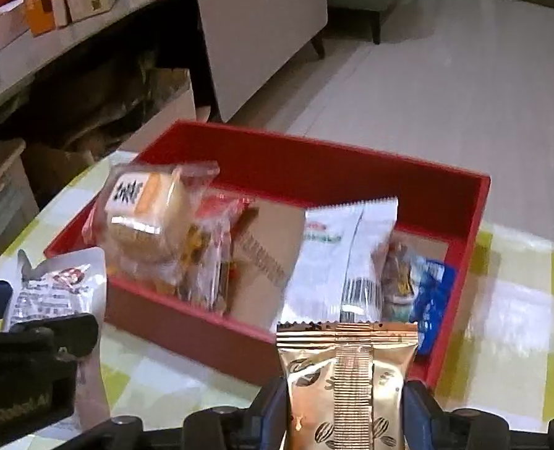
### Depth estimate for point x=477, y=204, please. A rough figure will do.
29 centimetres

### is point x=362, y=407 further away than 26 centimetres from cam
no

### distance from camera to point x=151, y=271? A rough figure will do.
28 centimetres

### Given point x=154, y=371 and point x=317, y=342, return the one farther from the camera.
point x=154, y=371

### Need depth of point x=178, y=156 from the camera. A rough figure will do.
42 centimetres

